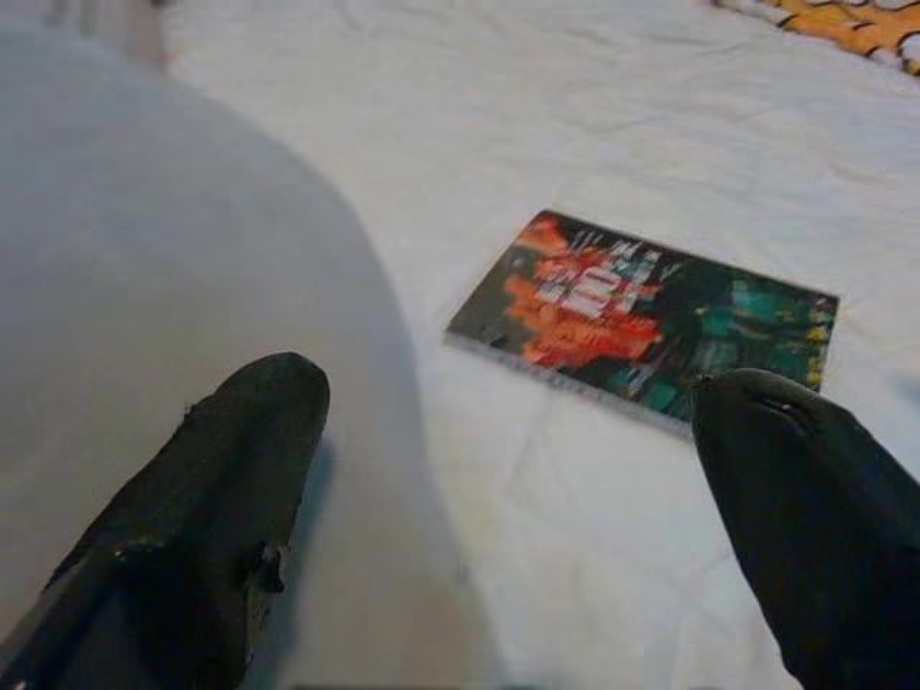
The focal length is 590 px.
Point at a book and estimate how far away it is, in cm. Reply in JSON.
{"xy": [618, 316], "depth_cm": 36.3}
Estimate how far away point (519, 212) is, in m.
0.458
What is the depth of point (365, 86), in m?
0.629
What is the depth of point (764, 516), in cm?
8.0
